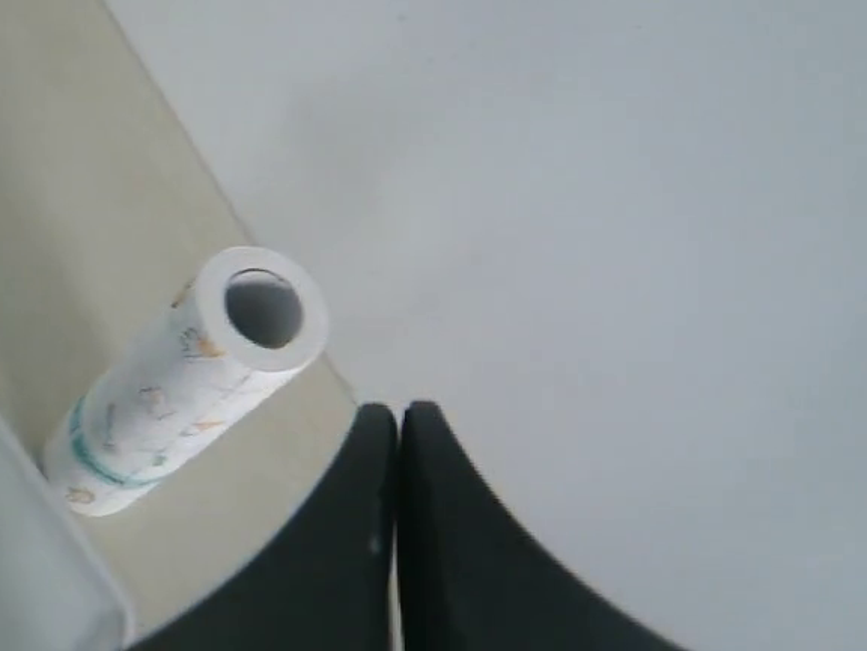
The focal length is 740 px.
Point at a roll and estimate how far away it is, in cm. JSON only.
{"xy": [103, 440], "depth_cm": 47.2}
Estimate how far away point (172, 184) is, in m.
0.740
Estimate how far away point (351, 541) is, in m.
0.077
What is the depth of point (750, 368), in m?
0.500
